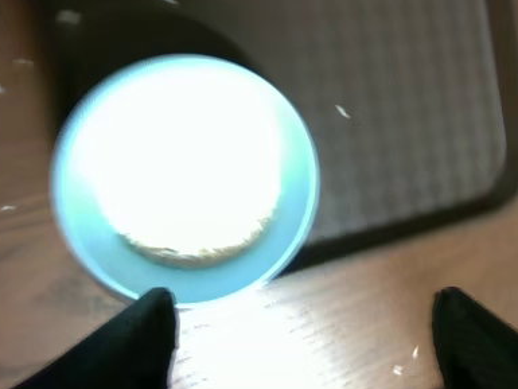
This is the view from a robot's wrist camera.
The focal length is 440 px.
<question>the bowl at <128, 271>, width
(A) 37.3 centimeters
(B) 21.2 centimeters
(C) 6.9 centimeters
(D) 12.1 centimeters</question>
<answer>(D) 12.1 centimeters</answer>
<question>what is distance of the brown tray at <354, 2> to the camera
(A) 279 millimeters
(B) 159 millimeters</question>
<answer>(A) 279 millimeters</answer>
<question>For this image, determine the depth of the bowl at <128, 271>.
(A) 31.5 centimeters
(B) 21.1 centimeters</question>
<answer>(B) 21.1 centimeters</answer>
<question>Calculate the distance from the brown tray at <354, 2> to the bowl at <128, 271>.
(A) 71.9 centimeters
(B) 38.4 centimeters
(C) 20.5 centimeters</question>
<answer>(C) 20.5 centimeters</answer>
